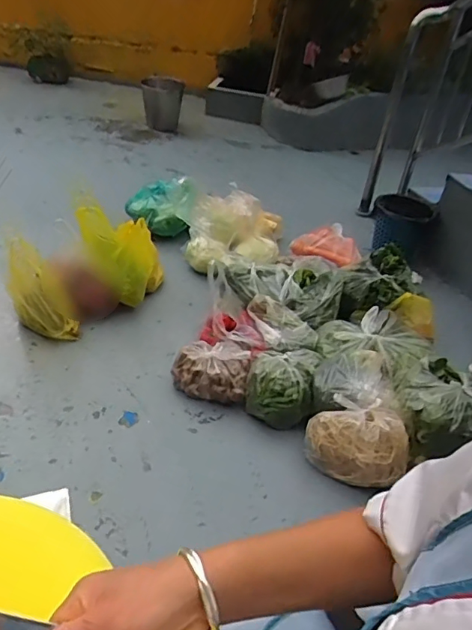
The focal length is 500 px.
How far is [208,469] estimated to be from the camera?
4.548 ft

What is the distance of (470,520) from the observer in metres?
0.28

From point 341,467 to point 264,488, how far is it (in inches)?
8.52

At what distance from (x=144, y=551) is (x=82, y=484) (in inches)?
9.90

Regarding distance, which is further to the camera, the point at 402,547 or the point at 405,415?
the point at 405,415

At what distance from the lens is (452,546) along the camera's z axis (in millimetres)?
291

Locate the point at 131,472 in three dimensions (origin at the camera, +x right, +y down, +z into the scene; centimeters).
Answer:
(-28.4, 42.9, 135.6)

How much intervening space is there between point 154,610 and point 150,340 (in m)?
1.51

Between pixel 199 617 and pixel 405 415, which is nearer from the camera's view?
pixel 199 617

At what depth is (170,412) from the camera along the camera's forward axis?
5.020 ft

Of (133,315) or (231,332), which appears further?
(133,315)

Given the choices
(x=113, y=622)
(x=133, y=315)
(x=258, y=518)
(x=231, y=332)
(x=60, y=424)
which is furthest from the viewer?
(x=133, y=315)

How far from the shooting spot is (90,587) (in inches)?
12.97

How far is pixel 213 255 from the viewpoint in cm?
209.6

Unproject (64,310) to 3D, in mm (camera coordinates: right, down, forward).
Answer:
(-589, -17, 1717)

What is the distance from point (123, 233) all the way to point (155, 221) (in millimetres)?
425

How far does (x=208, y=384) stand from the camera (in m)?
1.57

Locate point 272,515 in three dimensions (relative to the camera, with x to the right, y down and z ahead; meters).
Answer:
(0.095, 0.522, 1.299)

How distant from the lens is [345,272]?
188.1 cm

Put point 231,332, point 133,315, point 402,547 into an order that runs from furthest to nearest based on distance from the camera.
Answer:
point 133,315 → point 231,332 → point 402,547

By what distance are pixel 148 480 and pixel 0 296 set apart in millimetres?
1000

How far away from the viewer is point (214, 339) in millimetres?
1727

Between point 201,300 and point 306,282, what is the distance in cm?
46.6
